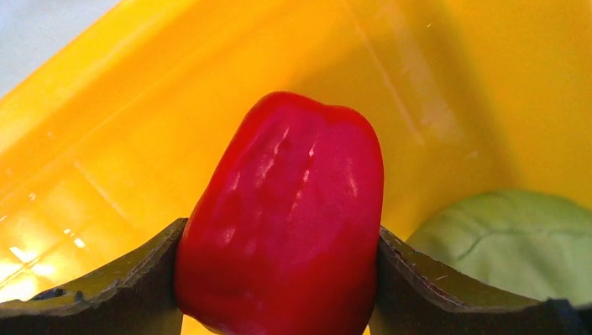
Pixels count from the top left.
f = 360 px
<question>Is the cabbage at <523, 239> in excess of 52 millimeters from the lens? Format: JSON</question>
<answer>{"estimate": true}</answer>
<question>checking depth order, the red pepper at <288, 222> or the yellow tray at <86, 172> nearer the camera? Format: JSON</question>
<answer>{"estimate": "red pepper"}</answer>
<question>How far is pixel <584, 238> from where the picture was taken? Measure in mm. A rough figure will do. Format: JSON</question>
<answer>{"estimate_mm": 124}</answer>
